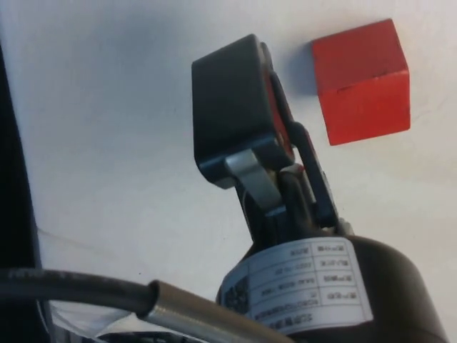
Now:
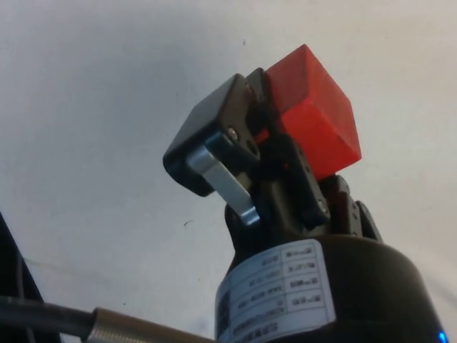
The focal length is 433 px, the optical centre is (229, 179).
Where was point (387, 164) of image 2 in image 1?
out of view
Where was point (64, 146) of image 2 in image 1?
[155, 95]
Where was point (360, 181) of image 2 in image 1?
out of view
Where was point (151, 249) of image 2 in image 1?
[202, 228]
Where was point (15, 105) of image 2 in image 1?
[109, 25]
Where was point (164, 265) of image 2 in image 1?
[208, 245]
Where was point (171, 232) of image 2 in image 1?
[236, 216]
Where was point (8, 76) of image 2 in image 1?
out of view
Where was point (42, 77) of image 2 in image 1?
out of view
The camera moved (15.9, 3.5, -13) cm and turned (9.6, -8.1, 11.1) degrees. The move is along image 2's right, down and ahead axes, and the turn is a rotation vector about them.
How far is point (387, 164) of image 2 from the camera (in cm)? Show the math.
In image 1: out of view, so can't triangulate
Depth by eye: about 49.3 cm
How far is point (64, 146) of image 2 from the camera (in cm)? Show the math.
In image 1: (155, 95)
Lens distortion: small
Without the rotation = (155, 95) rotated by (-9.6, 8.1, -11.1) degrees = (210, 178)
Shift in x = 210 - 64 = 146 px
Pixels from centre = 210 - 229 = -19 px
Depth = (focal length * move right - pixels from centre * move ahead) / shift = (433 * 15.9 - (-19) * (-13)) / 146 = (6884.7 - 247) / 146 = 6637.7 / 146 = 45.5 cm
